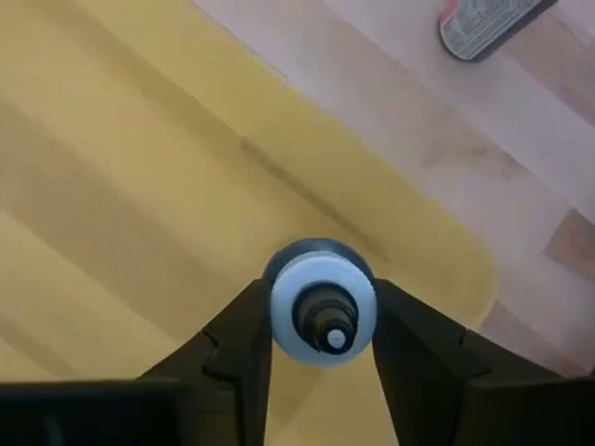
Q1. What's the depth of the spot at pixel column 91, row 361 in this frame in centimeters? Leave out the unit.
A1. 17.8

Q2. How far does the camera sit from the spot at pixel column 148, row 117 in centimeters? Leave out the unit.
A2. 18.9

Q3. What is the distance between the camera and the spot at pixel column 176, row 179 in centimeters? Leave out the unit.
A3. 18.9

